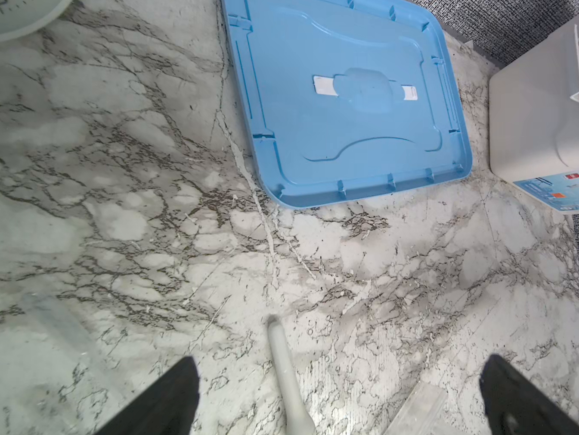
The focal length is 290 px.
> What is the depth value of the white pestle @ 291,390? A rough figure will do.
25 centimeters.
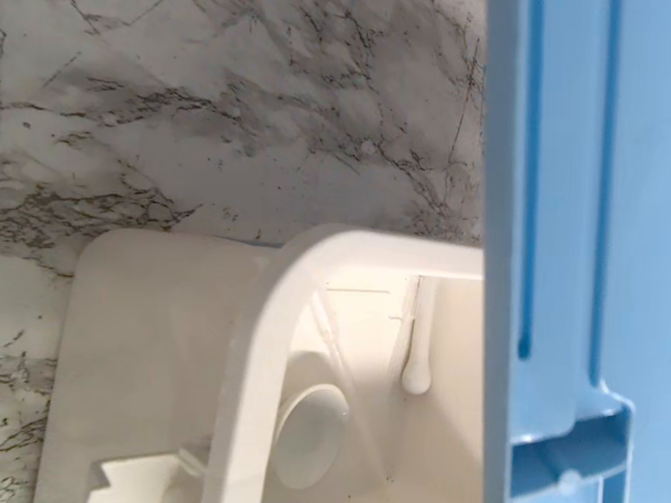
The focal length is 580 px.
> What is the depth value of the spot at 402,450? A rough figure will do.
51 centimeters.
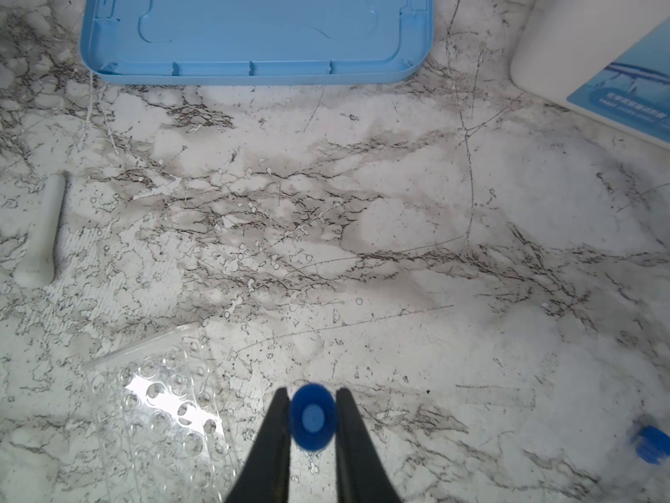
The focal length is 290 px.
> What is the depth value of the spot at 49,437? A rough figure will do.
22 centimeters.
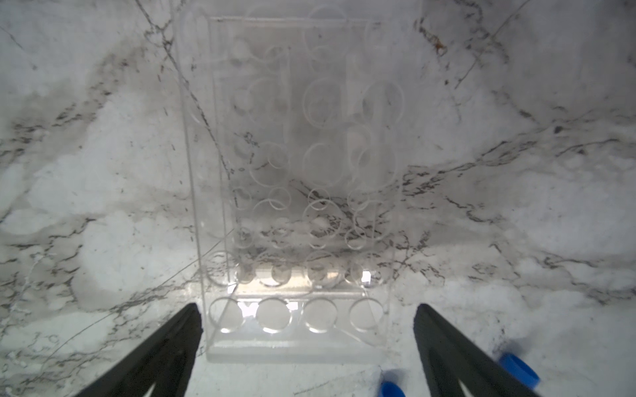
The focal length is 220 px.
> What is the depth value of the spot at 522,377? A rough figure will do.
13 centimeters.
